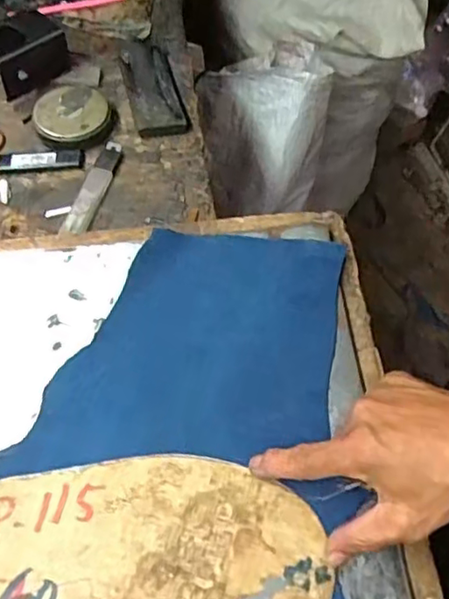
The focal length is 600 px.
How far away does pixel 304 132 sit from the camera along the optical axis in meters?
0.915

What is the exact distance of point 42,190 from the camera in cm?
57.8

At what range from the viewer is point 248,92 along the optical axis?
90.9cm

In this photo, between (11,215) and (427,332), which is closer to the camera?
(11,215)

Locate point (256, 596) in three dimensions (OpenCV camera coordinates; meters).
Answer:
(0.021, 0.182, 0.404)

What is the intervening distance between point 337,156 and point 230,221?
86.8 cm

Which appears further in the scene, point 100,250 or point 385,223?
point 385,223

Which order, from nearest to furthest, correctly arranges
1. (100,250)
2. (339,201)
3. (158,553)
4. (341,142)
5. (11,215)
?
(158,553) → (100,250) → (11,215) → (341,142) → (339,201)

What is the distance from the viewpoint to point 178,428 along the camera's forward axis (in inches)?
18.17

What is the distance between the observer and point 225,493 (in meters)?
0.432

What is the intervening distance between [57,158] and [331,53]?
2.080ft

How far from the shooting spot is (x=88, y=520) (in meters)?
0.423

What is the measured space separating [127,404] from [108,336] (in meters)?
0.055

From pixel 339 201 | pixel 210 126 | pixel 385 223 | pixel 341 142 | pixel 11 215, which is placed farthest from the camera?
pixel 385 223

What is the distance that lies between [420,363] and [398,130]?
64.1 centimetres

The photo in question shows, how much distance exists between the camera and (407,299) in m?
1.593

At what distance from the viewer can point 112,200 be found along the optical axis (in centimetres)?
57.9

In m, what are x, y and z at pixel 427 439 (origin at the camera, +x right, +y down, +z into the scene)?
(0.121, 0.081, 0.371)

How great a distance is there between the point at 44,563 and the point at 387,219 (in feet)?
4.769

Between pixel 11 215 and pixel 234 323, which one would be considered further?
pixel 11 215

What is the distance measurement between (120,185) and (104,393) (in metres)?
0.218

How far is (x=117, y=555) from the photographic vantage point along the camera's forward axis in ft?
1.357

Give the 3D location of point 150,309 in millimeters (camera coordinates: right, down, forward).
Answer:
(-59, 6, 492)
